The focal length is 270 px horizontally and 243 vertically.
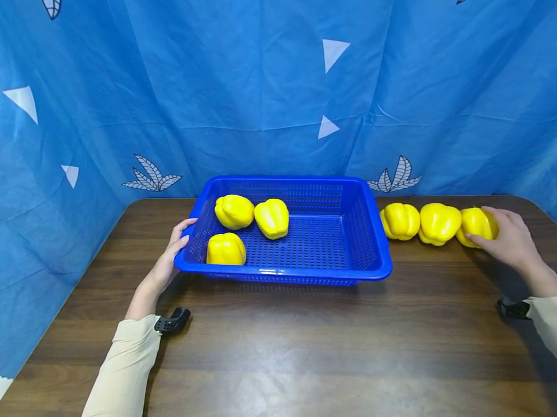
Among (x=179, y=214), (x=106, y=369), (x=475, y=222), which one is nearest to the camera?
(x=106, y=369)

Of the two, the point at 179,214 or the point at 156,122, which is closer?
the point at 156,122

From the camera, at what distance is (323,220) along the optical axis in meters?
0.617

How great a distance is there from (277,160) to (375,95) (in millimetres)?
233

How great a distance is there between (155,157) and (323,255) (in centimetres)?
45.0

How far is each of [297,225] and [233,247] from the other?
17.9cm

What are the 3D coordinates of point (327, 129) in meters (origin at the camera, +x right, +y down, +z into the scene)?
(0.100, -0.181, 0.552)

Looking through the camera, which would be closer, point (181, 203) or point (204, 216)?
point (204, 216)

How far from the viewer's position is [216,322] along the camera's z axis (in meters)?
0.455

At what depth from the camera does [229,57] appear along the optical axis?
422 mm

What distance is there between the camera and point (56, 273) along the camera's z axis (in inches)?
18.17

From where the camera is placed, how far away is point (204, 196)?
540 millimetres

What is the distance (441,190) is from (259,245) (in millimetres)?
476

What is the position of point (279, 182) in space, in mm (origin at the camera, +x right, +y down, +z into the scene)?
(2, -72, 659)

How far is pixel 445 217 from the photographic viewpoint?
0.534m

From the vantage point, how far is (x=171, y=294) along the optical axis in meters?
0.500

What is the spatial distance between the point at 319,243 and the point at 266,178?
0.672 feet

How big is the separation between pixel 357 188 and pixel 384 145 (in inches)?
4.44

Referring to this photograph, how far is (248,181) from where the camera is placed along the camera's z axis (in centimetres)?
62.1

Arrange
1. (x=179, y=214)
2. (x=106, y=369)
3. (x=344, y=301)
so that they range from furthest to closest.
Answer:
(x=179, y=214)
(x=344, y=301)
(x=106, y=369)

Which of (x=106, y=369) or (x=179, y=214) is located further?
(x=179, y=214)

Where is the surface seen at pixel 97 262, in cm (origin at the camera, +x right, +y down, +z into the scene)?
(-38.5, 12.8, 55.4)

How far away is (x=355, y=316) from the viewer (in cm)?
45.7
